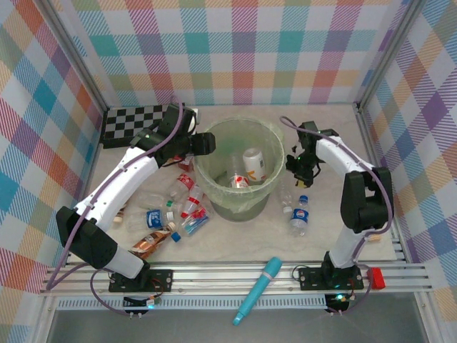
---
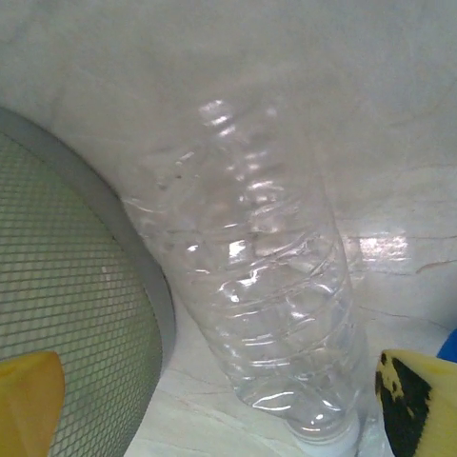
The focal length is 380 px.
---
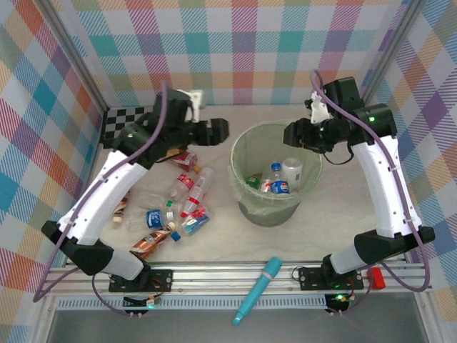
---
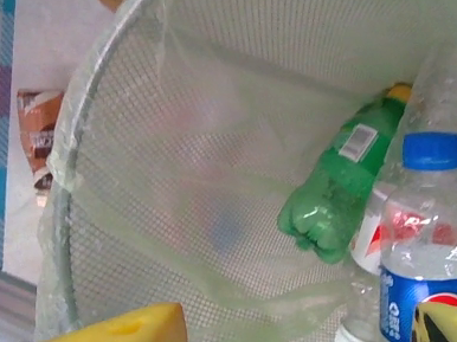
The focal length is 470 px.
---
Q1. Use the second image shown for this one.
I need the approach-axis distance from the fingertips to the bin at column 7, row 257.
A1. 4.0 centimeters

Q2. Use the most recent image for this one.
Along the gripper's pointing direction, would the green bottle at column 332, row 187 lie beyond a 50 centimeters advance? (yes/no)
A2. no

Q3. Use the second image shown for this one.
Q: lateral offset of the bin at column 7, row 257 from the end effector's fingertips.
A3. left by 7.1 centimeters

